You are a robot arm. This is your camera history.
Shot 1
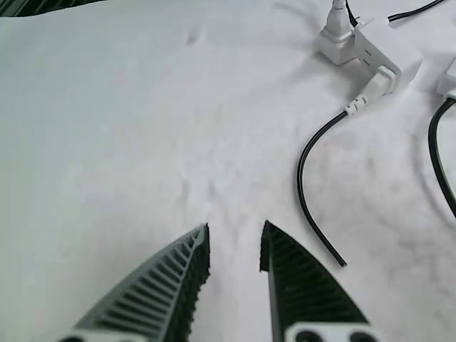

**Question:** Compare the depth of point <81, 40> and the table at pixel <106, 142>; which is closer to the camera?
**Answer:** table at pixel <106, 142>

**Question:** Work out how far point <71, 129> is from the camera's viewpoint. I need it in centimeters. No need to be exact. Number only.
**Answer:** 31

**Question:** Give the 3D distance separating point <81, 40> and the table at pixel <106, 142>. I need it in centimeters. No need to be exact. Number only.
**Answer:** 19

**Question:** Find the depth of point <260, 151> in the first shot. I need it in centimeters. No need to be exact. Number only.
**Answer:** 24

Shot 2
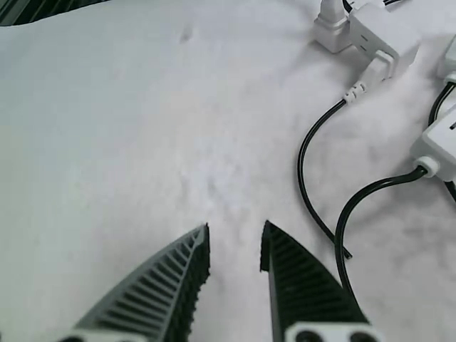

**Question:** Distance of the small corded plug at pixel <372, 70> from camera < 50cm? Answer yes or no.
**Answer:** Yes

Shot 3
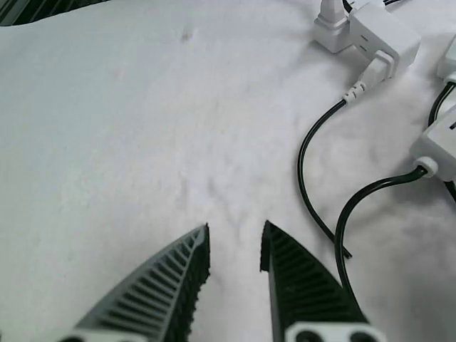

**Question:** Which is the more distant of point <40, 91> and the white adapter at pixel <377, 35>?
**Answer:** point <40, 91>

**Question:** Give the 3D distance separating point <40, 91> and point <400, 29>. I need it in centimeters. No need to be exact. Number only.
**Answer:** 36

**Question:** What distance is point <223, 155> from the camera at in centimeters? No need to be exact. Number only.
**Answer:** 24

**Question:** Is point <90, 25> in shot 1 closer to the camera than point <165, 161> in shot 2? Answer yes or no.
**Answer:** No

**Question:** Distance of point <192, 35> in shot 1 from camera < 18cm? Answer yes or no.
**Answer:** No

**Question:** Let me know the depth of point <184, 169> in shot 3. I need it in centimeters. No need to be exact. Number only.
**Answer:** 25

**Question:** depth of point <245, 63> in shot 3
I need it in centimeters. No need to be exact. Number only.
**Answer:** 29

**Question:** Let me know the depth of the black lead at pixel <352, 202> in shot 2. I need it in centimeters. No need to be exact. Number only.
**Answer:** 17

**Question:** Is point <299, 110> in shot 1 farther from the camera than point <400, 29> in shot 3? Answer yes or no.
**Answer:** Yes

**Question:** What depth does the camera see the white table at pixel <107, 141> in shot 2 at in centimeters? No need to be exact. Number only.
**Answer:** 29

